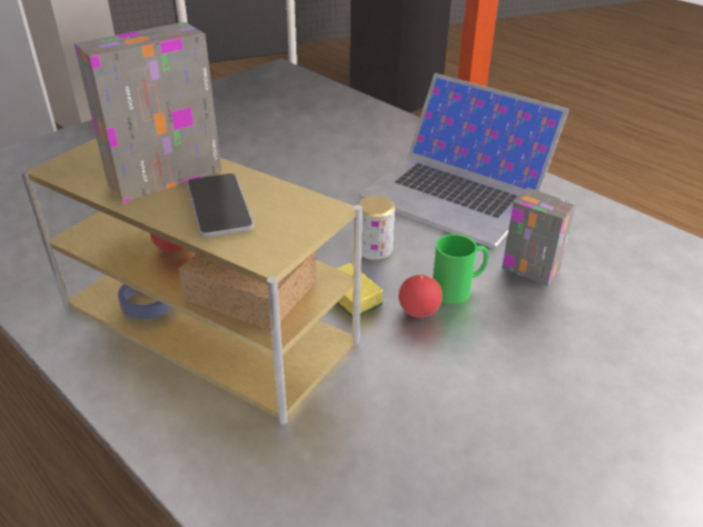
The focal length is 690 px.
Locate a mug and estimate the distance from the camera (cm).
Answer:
(456, 268), 122.5 cm

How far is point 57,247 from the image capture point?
3.827 feet

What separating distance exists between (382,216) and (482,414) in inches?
17.03

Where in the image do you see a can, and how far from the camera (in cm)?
[377,227], 132.6 cm

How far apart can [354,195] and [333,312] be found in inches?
15.96

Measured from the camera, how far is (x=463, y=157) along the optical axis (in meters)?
1.631

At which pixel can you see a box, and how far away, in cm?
[537, 236], 127.2 cm

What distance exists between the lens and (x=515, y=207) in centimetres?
126.9

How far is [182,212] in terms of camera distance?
3.309 feet

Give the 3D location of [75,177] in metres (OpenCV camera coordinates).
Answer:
(-0.426, -0.133, 1.084)

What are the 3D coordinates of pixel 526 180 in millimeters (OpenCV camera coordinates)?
(401, -190, 1560)

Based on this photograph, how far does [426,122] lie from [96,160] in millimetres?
826

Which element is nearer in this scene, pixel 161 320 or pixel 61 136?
pixel 161 320

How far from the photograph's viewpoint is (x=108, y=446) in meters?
1.028

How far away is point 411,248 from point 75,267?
2.158ft

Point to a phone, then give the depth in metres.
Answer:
(219,206), 1.009 metres

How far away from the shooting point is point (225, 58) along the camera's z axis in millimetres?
2473

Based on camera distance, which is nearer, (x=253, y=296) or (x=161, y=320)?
(x=253, y=296)

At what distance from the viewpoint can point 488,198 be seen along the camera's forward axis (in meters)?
1.544

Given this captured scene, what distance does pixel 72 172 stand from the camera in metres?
1.095

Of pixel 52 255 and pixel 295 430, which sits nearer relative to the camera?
pixel 295 430
